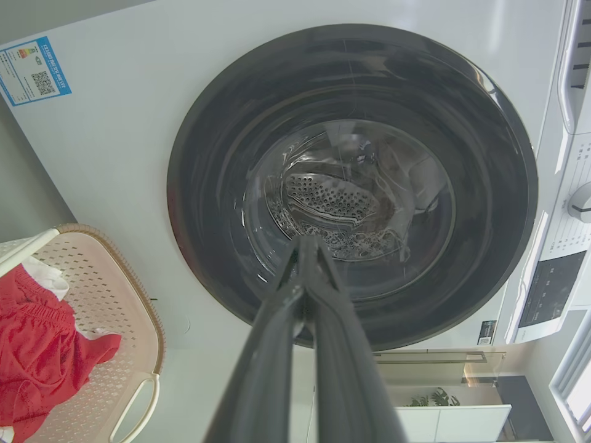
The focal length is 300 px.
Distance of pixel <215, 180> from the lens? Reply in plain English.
The estimated depth of pixel <215, 180> from the camera is 16.4 inches.
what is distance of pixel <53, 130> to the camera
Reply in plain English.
The distance from the camera to pixel <53, 130> is 17.2 inches.
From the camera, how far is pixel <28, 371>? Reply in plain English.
The camera depth at pixel <28, 371> is 14.1 inches.
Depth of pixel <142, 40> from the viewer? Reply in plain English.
Measured from the camera, pixel <142, 40> is 14.5 inches away.
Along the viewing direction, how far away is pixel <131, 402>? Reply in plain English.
Looking through the camera, pixel <131, 402> is about 17.3 inches away.
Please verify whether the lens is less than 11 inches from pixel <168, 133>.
no
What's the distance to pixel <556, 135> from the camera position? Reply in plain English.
Seen from the camera, pixel <556, 135> lies at a depth of 13.9 inches.
